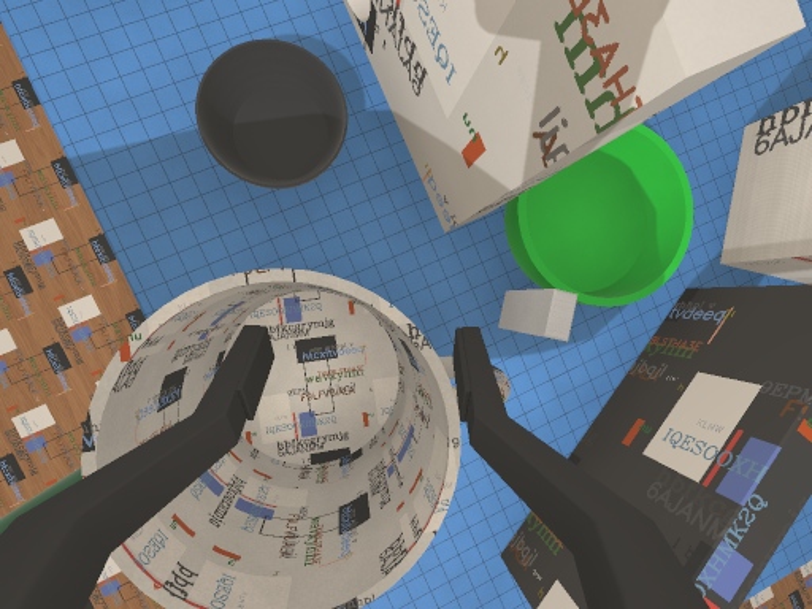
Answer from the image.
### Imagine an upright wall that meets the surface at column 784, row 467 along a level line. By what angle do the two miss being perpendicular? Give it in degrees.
about 0 degrees

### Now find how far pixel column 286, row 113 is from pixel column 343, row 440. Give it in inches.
about 6.3 inches

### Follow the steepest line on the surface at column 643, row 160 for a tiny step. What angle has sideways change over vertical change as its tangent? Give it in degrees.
about 8 degrees

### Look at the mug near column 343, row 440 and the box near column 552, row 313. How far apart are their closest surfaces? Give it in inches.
about 1.0 inches

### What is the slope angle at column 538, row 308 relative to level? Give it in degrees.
about 90 degrees

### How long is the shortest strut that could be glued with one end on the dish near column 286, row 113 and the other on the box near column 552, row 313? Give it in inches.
about 4.1 inches

